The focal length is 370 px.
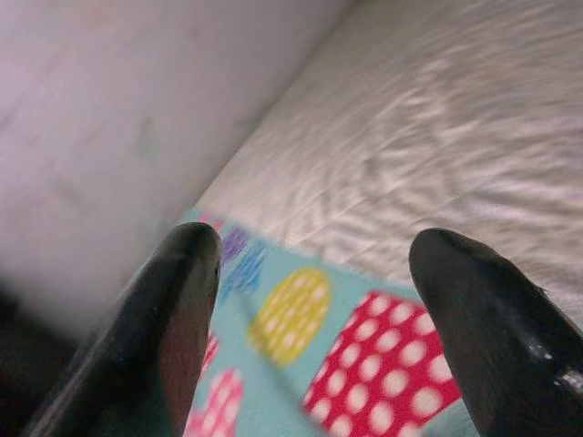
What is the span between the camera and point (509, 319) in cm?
6.4

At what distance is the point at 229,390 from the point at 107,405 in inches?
10.26

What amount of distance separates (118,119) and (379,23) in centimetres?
63.5

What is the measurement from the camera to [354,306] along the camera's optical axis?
244 millimetres

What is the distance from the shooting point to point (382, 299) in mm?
229

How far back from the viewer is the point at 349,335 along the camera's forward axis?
9.02 inches

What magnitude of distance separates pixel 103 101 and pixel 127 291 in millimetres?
972

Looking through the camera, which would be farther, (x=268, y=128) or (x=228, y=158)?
(x=228, y=158)

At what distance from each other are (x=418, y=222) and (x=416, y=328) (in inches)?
3.19

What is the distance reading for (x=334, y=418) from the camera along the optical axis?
0.196 metres

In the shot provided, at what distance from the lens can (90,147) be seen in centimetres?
87.8

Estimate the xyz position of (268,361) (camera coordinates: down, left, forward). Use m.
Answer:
(0.106, 0.022, 0.275)

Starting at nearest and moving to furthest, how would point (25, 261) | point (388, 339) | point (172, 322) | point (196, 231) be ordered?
point (172, 322), point (196, 231), point (388, 339), point (25, 261)

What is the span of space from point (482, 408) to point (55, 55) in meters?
1.058

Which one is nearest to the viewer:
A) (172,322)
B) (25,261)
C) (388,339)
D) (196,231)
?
(172,322)

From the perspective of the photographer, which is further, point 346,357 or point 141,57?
point 141,57

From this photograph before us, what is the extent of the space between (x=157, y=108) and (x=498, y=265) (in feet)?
3.221

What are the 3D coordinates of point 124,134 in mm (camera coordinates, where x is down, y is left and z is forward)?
(-207, 424, 901)

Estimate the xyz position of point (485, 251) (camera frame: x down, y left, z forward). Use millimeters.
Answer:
(7, -40, 78)

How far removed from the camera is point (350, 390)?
7.91 inches

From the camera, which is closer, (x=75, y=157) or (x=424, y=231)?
(x=424, y=231)

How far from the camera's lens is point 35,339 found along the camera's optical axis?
83.9 cm

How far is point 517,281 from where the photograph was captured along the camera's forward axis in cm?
6.8
